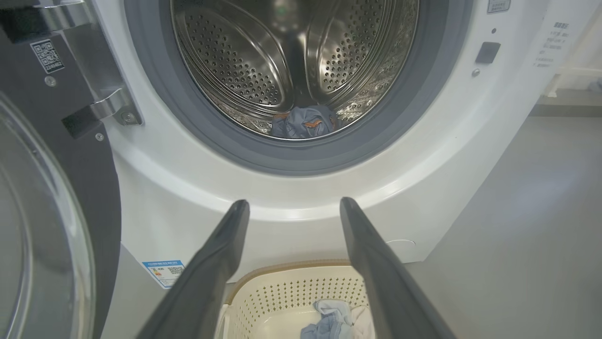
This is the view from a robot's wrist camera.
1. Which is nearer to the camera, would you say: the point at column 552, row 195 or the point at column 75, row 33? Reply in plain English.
The point at column 75, row 33, by the look of it.
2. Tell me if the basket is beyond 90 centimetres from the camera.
No.
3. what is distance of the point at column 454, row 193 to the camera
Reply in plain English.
Roughly 35.8 centimetres from the viewpoint.
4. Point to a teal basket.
I don't see the teal basket anywhere in the frame.
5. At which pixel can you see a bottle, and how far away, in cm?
No bottle in view, so I can't say.
